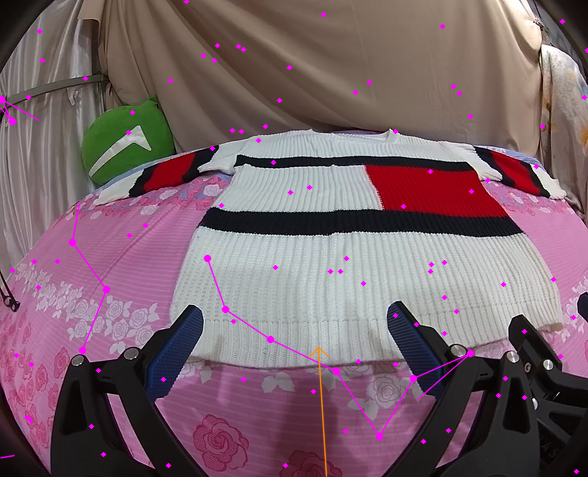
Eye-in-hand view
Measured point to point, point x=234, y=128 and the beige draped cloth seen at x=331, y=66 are 12.8 inches apart.
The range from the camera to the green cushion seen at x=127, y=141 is 20.5 inches.
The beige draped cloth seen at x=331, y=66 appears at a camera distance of 15.4 inches.
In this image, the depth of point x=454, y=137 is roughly 17.2 inches.
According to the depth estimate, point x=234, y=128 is 22.8 inches from the camera.
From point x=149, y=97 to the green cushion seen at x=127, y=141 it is 6.3 inches.
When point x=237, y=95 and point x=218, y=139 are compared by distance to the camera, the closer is point x=237, y=95.
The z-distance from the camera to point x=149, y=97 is 19.9 inches.
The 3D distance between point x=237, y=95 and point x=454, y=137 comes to 23.0 inches.
